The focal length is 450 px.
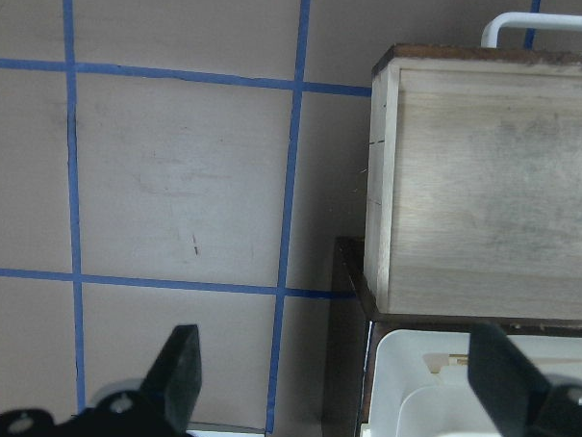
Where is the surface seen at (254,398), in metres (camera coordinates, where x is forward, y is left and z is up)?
(0.574, 0.046, -0.229)

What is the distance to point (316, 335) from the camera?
1.811ft

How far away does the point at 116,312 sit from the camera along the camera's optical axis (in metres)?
0.544

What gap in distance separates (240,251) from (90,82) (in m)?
0.243

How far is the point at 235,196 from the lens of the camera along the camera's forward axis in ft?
1.674

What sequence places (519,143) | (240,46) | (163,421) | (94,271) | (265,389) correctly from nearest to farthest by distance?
(163,421) < (519,143) < (240,46) < (94,271) < (265,389)

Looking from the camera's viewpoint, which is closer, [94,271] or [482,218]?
[482,218]

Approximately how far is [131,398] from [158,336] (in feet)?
1.570

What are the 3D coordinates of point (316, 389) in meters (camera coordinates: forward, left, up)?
(0.570, -0.033, -0.217)

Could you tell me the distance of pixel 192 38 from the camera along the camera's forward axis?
46.9 centimetres

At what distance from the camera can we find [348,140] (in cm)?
49.5

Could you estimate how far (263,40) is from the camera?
1.540ft

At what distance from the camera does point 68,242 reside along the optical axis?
52.3cm

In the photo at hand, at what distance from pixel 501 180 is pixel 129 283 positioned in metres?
0.417

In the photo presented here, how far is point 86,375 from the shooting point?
565 mm

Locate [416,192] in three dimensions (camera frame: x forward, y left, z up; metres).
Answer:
(0.388, -0.109, 0.023)

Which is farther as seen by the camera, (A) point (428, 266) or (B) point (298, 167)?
(B) point (298, 167)

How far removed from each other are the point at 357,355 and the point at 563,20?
381 millimetres

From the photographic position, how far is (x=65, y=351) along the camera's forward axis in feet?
1.827

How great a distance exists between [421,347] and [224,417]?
371 millimetres

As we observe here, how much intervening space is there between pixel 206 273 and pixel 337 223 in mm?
164

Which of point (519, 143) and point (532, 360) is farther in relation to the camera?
point (519, 143)

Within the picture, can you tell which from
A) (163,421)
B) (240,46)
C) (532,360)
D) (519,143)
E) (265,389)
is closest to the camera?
(163,421)
